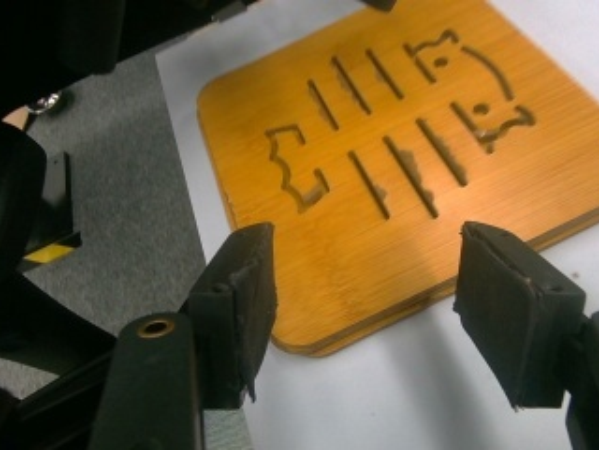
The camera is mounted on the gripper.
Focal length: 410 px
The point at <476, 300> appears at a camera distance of 86 mm.
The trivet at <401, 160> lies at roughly 157 mm from the camera.
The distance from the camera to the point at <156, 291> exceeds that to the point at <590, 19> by 776 mm.
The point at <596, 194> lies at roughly 128 mm from the camera.
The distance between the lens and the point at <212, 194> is 187 mm.
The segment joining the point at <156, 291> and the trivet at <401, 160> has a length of 883 mm.
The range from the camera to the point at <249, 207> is 168 mm.
